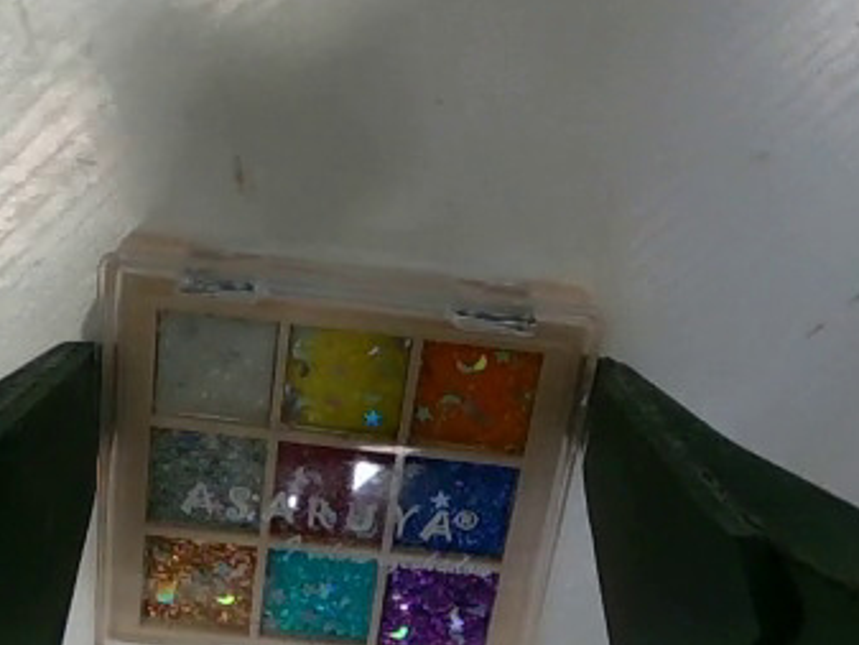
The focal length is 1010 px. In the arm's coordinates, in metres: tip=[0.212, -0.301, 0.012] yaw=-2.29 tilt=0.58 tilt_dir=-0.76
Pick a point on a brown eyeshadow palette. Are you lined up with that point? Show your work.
Brown eyeshadow palette: at (340, 442)
Where the gripper would land: (341, 378)
Offset right in the picture: about 0.000 m
Offset up in the picture: about -0.006 m
Picture right, in the arm's axes = (cos(yaw), sin(yaw)) = (cos(-2.29), sin(-2.29)) = (-0.659, -0.752)
Picture up, in the arm's axes = (-sin(yaw), cos(yaw)) = (0.752, -0.659)
Move = offset right * picture right + offset up * picture up = 0.000 * (-0.659, -0.752) + (-0.006) * (0.752, -0.659) = (-0.005, 0.004) m
Target = tip + move = (0.212, -0.301) + (-0.005, 0.004) = (0.207, -0.297) m
Length of the move = sqrt((-0.005)^2 + 0.004^2) = 0.006 m
Lined up (within 0.02 m)? 0.006 < 0.02, so yes
